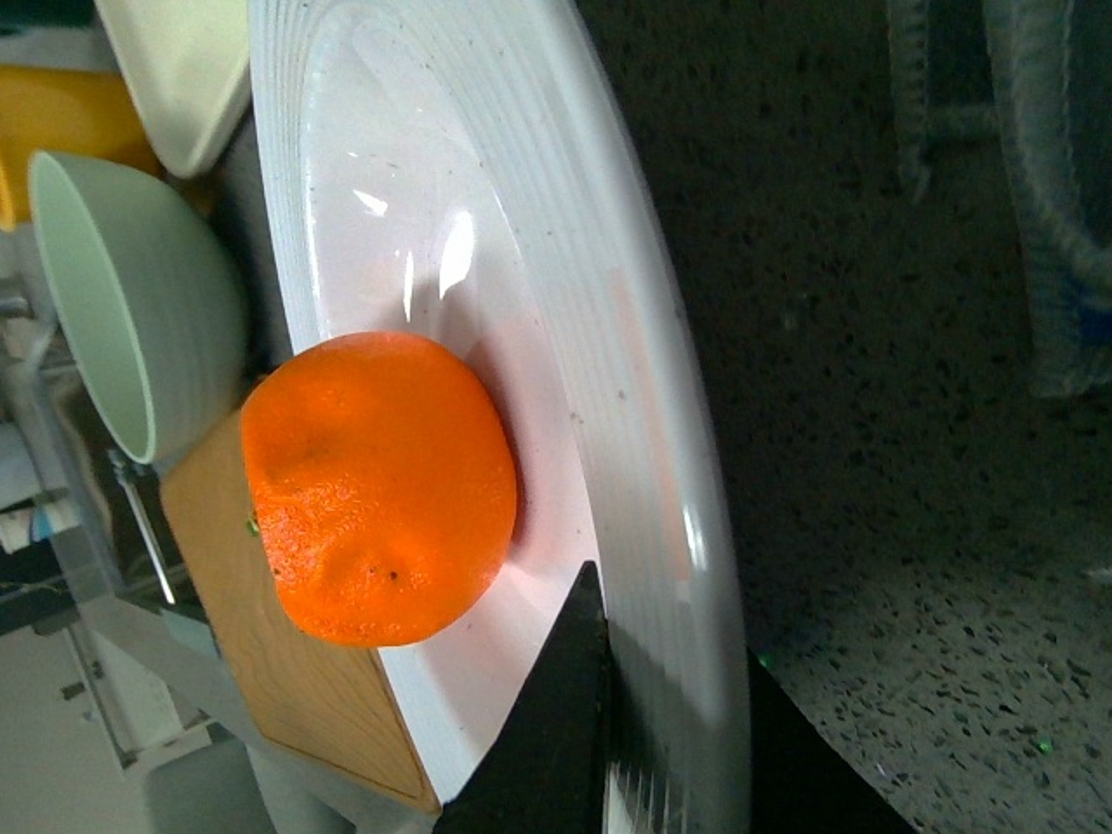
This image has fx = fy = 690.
is the orange over 2 centimetres wide
Yes

For this image, determine the depth of the orange.
Approximately 14.0 centimetres

